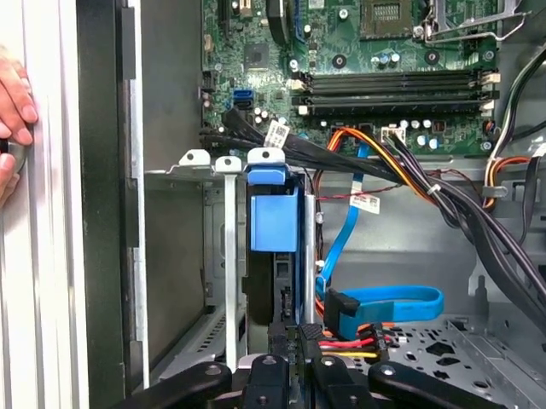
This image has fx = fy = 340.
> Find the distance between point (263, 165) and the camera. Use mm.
158 millimeters or so.
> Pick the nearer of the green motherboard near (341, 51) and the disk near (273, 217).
The disk sits closer.
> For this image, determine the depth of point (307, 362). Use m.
About 0.119 meters.
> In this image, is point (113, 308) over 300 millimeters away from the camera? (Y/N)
N.
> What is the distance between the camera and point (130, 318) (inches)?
Point (130, 318) sits about 6.2 inches away.
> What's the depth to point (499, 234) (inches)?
Roughly 8.1 inches.
